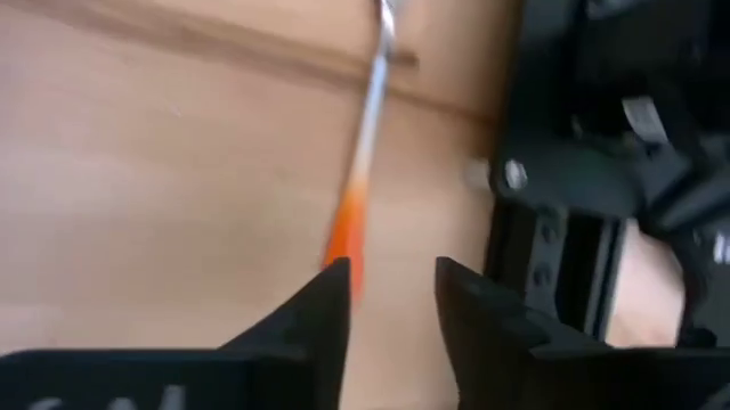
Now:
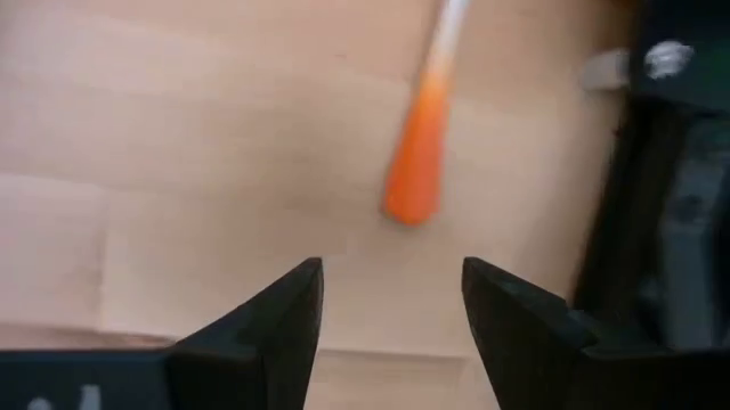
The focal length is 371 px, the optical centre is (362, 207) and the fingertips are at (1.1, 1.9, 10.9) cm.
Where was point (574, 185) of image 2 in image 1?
[464, 259]
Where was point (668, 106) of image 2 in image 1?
[521, 205]
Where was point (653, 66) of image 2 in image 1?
[508, 177]
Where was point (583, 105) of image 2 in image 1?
[467, 198]
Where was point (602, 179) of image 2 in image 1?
[484, 253]
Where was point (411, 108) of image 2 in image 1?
[338, 211]
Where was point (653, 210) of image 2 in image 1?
[520, 274]
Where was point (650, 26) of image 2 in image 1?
[503, 145]
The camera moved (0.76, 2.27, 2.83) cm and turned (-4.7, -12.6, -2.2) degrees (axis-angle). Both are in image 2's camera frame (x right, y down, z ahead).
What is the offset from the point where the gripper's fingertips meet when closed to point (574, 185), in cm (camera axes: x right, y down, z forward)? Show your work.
Same point in image 1: (464, 259)
Lens distortion: small
Corrected for the turn = (464, 259) rotated by (4.7, 12.6, 2.2) degrees = (556, 237)
Shift in y = 237 - 185 = 52 px
Pixels from centre = 237 - 207 = 30 px
Depth = (focal length × move down - pixels from centre × move ahead) / shift = (371 × 2.27 - 30 × 2.83) / 52 = (842.17 - 84.9) / 52 = 757.27 / 52 = 14.6 cm
Right of the camera = (x - centre x) × depth / focal length = (574 - 362) × 14.6 / 371 = 8.3 cm
Down from the camera = (y - centre y) × depth / focal length = (185 - 207) × 14.6 / 371 = -0.9 cm
Offset = (right, down, depth) - fingertips = (8.3, -0.9, 14.6) - (1.1, 1.9, 10.9) = (7.2, -2.8, 3.7) cm
Between the fingers? no
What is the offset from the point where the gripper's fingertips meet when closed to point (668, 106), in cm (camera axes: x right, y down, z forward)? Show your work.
Same point in image 1: (521, 205)
Lens distortion: small
Corrected for the turn = (521, 205) rotated by (4.7, 12.6, 2.2) degrees = (631, 181)
Shift in y = 181 - 106 = 75 px
Pixels from centre = 181 - 207 = -26 px
Depth = (focal length × move down - pixels from centre × move ahead) / shift = (371 × 2.27 - (-26) × 2.83) / 75 = (842.17 - (-73.58)) / 75 = 915.75 / 75 = 12.2 cm
Right of the camera ≈ 10.2 cm
Down from the camera ≈ -3.4 cm
Offset = (right, down, depth) - fingertips = (10.2, -3.4, 12.2) - (1.1, 1.9, 10.9) = (9.1, -5.3, 1.3) cm
Between the fingers? no
